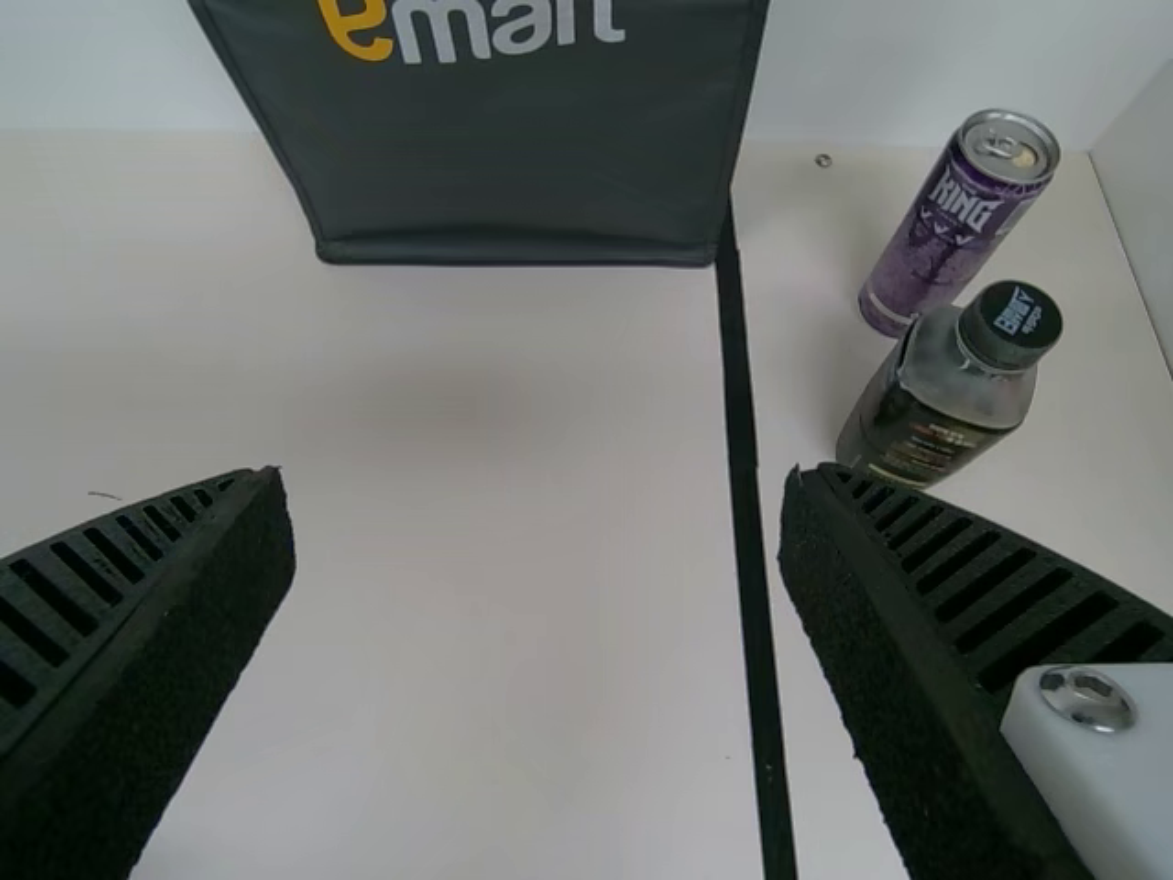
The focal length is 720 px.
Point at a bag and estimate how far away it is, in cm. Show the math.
Position in the image: (437, 129)
Edge pixels: (264, 132), (739, 132)
Apparent span = 739 − 264 = 475 px
True span ≈ 28.5 cm
Depth = focal length × true span / apparent span = 720 × 28.5 / 475 = 43.2 cm
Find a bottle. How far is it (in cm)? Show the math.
Position in the image: (950, 393)
Edge pixels: (897, 346), (1014, 428)
Apparent span = √((1014 − 897)² + (428 − 346)²) = 143 px
True span ≈ 6.9 cm
Depth = focal length × true span / apparent span = 720 × 6.9 / 143 = 34.7 cm
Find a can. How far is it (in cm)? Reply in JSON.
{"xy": [996, 165], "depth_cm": 38.2}
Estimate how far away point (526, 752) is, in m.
0.394
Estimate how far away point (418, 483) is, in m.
0.460
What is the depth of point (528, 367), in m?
0.496
